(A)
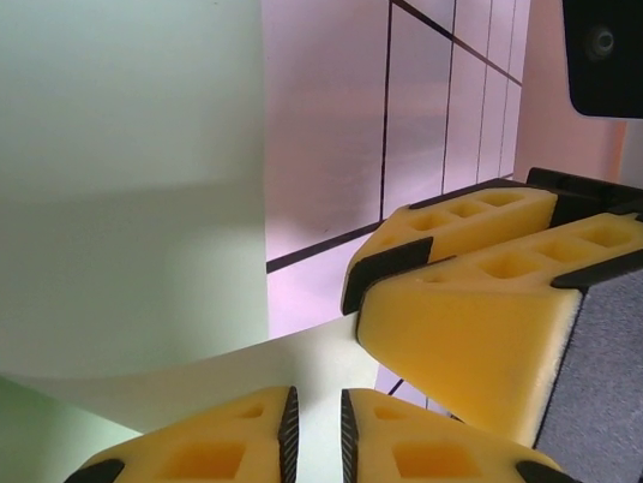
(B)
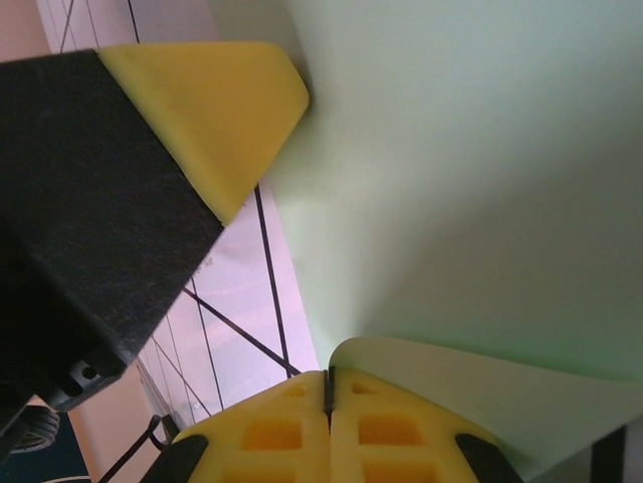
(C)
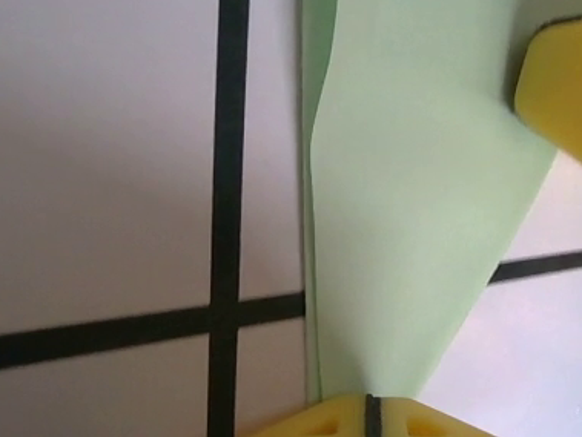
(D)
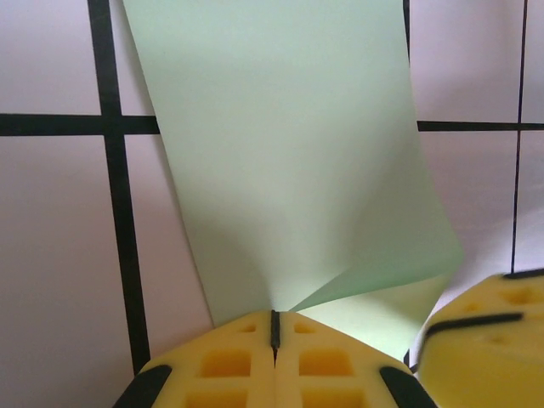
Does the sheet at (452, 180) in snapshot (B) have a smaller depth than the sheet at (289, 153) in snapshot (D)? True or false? true
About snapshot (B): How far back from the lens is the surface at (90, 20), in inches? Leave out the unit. 10.3
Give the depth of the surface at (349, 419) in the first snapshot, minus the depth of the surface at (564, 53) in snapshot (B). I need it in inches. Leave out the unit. 1.2
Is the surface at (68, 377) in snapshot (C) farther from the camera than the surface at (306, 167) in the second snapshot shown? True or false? false
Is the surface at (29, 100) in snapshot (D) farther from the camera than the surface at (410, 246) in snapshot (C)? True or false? false
